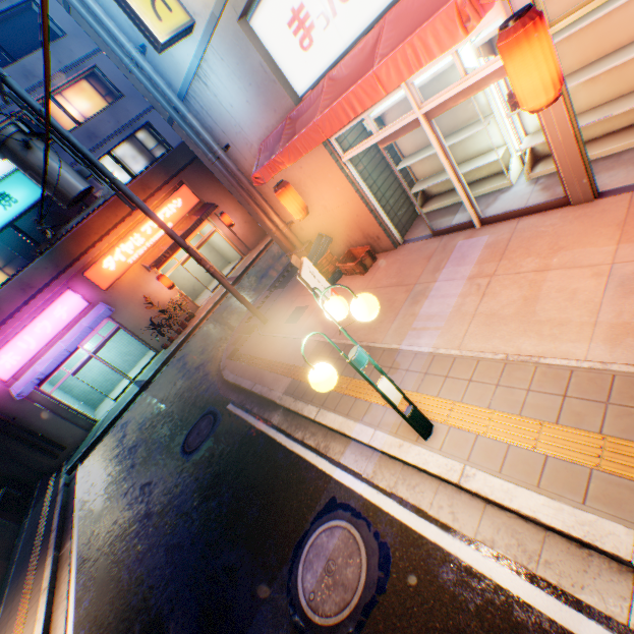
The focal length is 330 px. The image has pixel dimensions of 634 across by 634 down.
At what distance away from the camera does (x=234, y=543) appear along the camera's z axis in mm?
5258

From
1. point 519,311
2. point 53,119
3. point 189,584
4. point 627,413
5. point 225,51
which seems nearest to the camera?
point 627,413

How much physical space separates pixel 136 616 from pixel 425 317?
716cm

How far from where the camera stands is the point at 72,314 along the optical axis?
1534 cm

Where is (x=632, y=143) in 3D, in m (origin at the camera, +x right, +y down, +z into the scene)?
(5.01, -2.75, 5.16)

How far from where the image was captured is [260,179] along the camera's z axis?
7.26 meters

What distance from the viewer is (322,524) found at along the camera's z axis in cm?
446

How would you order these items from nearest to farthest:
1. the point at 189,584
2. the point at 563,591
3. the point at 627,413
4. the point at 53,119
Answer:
the point at 563,591, the point at 627,413, the point at 189,584, the point at 53,119

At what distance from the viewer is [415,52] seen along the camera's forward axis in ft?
12.4

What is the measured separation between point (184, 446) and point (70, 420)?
1053cm

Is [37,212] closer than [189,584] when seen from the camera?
No

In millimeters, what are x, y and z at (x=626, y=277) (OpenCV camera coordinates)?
(3652, -467, 3829)

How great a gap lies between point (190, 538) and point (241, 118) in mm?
8802

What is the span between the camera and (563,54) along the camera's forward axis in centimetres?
519

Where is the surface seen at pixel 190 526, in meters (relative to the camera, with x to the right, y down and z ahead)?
(-2.44, 4.05, 6.28)

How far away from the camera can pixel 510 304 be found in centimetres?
466

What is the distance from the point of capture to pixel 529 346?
403 cm

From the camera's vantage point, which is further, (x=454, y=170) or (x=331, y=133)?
(x=454, y=170)

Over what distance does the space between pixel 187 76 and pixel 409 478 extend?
913cm

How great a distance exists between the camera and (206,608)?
188 inches

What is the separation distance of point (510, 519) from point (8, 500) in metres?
18.8

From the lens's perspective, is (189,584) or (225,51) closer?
(189,584)

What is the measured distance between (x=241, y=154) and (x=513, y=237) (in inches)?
263
